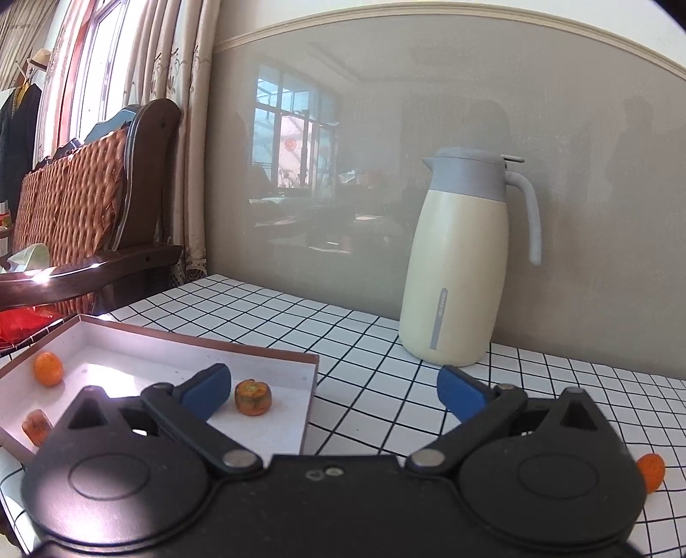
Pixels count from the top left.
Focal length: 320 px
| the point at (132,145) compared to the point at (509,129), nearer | The point at (509,129). |
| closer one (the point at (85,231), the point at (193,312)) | The point at (193,312). |
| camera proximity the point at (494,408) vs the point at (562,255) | The point at (494,408). |
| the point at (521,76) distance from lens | 35 centimetres. |
